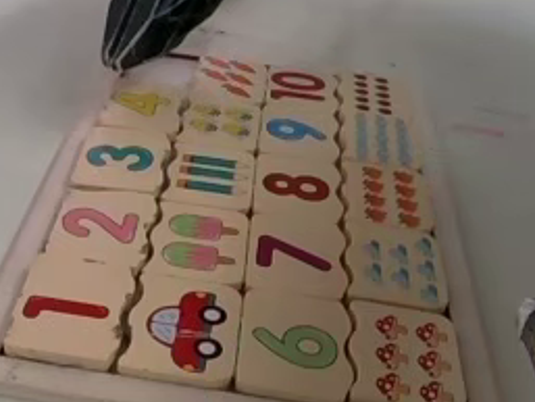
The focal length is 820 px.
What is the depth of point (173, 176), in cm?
26.5
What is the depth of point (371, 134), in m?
0.30
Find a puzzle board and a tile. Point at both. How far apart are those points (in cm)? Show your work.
Puzzle board: pixel (238, 259), depth ≈ 23.1 cm
Tile: pixel (182, 321), depth ≈ 20.8 cm
Gap across the image ≈ 2.2 cm
Depth gap = 23.1 - 20.8 = 2.3 cm
Total distance = √(gap across the image² + depth gap²) = √(2.2² + 2.3²) = 3.2 cm
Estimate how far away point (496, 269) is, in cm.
24.7
